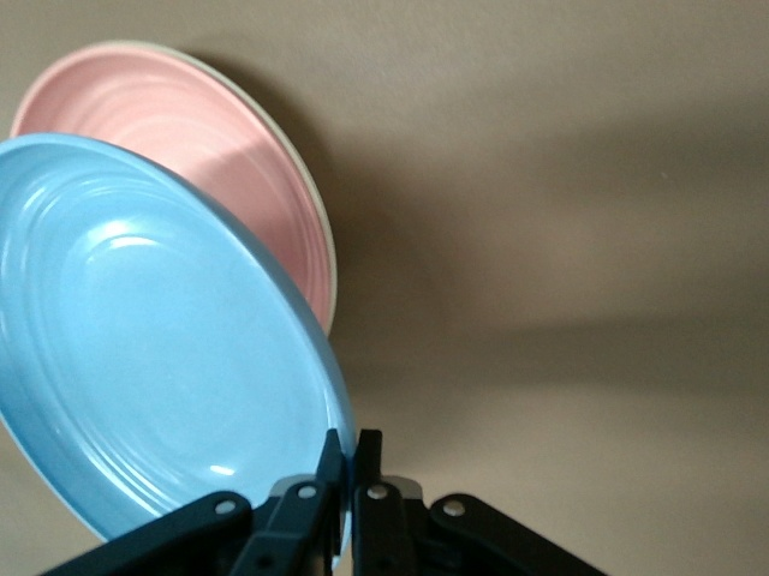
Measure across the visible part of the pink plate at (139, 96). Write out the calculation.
Physical size ~ 17.4 cm
Edges: (52, 65), (332, 239)
Size in pixels = sqrt((332 - 52)**2 + (239 - 65)**2) = 330 px
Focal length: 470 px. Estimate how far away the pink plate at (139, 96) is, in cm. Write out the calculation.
Distance = focal length * physical size / size in pixels = 470 * 17.4 / 330 = 24.8 cm
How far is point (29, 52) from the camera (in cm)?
26.7
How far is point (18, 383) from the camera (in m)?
0.200
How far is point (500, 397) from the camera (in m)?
0.254
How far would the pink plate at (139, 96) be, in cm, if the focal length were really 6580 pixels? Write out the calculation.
Distance = focal length * physical size / size in pixels = 6580 * 17.4 / 330 = 346.9 cm
